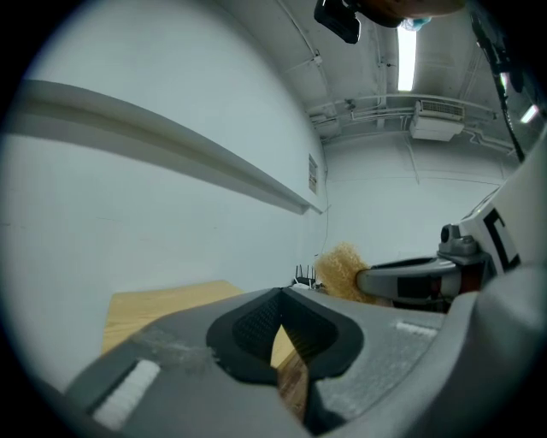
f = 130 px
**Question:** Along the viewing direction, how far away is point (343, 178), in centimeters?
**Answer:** Point (343, 178) sits about 221.1 cm away.

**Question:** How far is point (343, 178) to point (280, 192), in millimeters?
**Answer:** I'd say 1572 mm.

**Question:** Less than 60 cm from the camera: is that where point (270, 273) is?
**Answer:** nope

